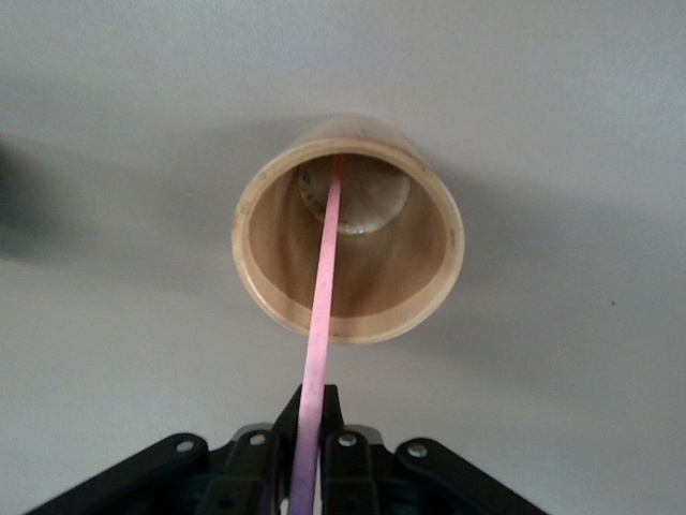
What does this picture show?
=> A black robotic gripper holds a thin pink stick that reaches over the opening of a round, light-brown wooden cup on a plain grey surface.
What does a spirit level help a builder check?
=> It helps check whether a surface is level or upright.
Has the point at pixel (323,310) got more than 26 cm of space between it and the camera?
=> No.
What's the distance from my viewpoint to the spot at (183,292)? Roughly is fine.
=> 30 cm.
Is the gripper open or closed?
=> It is closed around a thin stick.
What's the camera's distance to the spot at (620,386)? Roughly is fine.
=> 32 cm.
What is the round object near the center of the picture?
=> It is a light-brown cup or hollow cylinder that looks wooden.
